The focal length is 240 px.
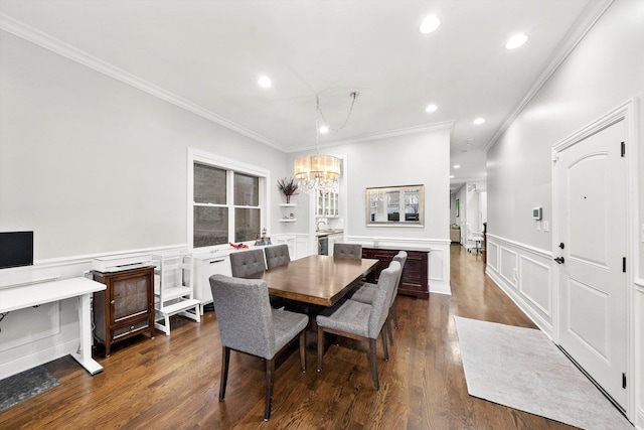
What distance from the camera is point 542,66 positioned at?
2.57 metres

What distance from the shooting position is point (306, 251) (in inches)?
208

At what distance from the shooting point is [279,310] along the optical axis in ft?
7.07

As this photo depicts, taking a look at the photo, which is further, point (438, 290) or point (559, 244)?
point (438, 290)

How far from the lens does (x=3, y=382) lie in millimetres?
1906

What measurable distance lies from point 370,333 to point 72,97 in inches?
139

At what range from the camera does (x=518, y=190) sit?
11.9 feet

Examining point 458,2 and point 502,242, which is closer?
point 458,2

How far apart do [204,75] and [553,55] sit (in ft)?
12.1

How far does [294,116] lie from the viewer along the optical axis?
3811 mm

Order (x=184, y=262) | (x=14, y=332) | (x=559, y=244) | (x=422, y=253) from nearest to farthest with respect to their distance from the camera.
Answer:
1. (x=14, y=332)
2. (x=559, y=244)
3. (x=184, y=262)
4. (x=422, y=253)

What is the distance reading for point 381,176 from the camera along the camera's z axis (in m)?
4.56

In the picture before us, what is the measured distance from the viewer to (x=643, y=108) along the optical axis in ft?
4.92

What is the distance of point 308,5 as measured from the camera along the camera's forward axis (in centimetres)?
181

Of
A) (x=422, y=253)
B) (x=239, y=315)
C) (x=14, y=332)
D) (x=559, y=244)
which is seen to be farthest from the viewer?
(x=422, y=253)

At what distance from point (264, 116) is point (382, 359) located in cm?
365

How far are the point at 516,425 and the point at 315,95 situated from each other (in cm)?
363

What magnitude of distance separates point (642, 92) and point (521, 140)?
7.21ft

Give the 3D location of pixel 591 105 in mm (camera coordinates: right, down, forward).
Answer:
(2286, -931, 2016)

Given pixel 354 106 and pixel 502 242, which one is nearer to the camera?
pixel 354 106

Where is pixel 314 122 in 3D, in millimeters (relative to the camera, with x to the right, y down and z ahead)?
(-129, -1584, 4062)

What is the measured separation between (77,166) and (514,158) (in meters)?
5.68

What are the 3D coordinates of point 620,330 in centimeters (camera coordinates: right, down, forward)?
(210, 82, 167)
